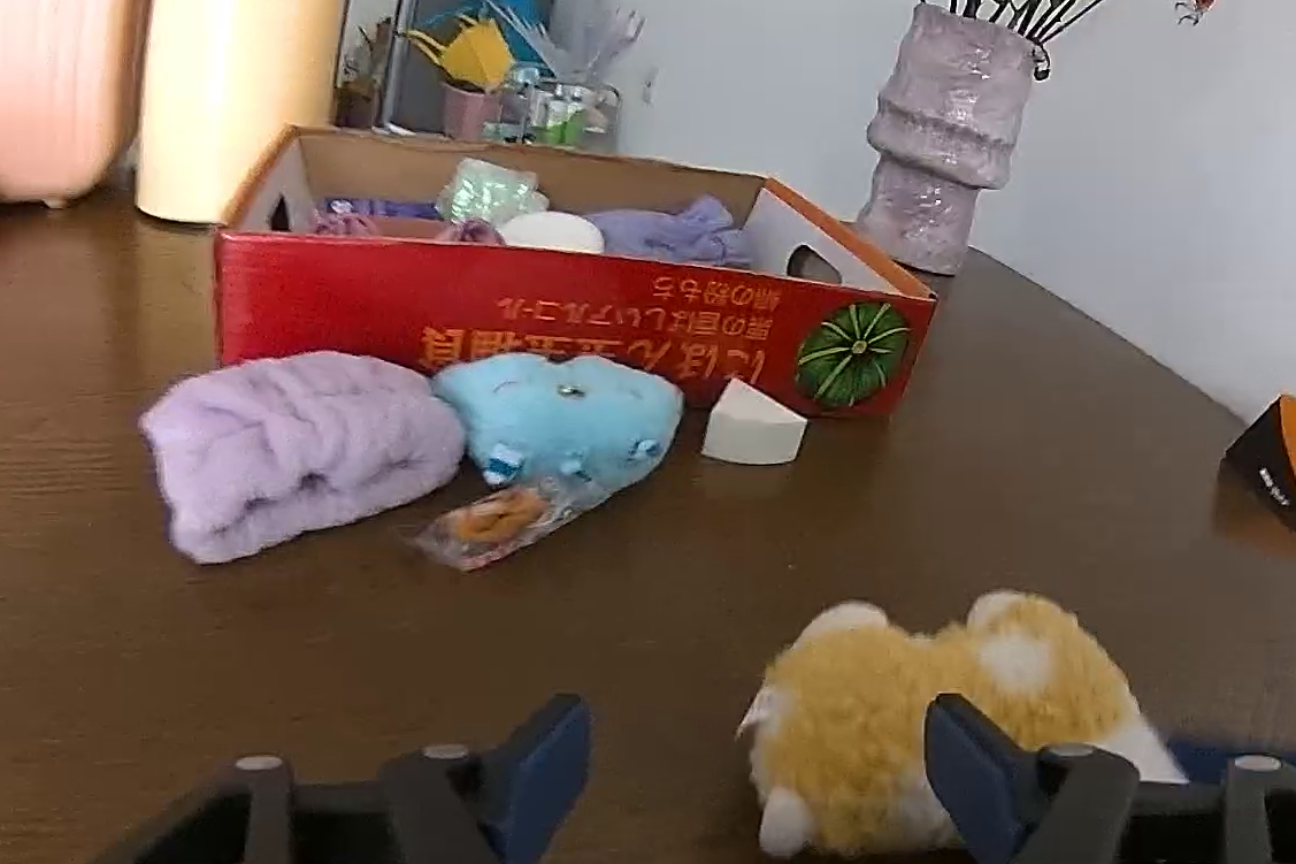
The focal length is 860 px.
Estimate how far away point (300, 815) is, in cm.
8.4
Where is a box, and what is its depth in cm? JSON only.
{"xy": [826, 329], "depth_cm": 39.5}
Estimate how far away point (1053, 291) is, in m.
0.897
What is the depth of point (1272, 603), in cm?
39.4
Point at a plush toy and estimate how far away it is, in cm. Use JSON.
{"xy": [596, 422], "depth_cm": 29.2}
